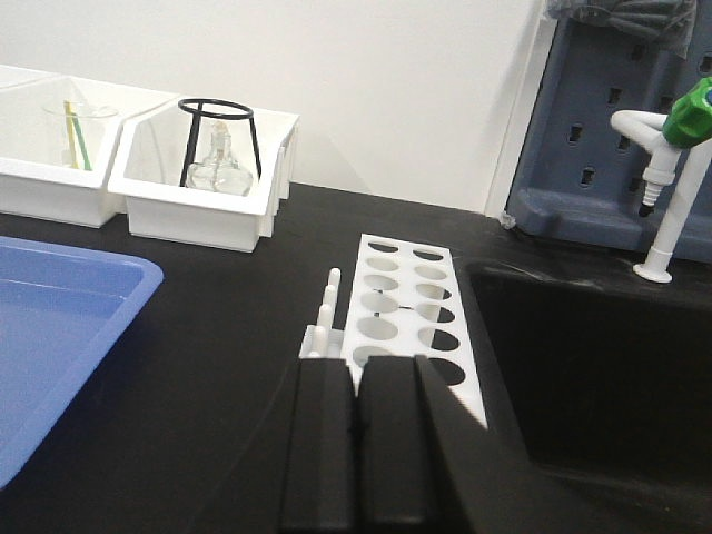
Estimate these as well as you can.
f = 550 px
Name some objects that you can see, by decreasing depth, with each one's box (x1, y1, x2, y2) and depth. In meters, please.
1. blue pegboard drying rack: [506, 0, 712, 261]; 0.773 m
2. white plastic bin: [0, 65, 59, 88]; 0.729 m
3. black sink: [468, 264, 712, 533]; 0.686 m
4. glass flask: [186, 120, 254, 196]; 0.626 m
5. white plastic bin: [109, 97, 298, 251]; 0.605 m
6. clear glass beaker: [42, 99, 118, 170]; 0.599 m
7. black ring stand: [178, 98, 261, 187]; 0.580 m
8. white plastic bin: [0, 76, 176, 227]; 0.542 m
9. white lab faucet: [611, 78, 712, 284]; 0.441 m
10. blue plastic tray: [0, 237, 162, 488]; 0.436 m
11. white test tube rack: [299, 235, 486, 426]; 0.334 m

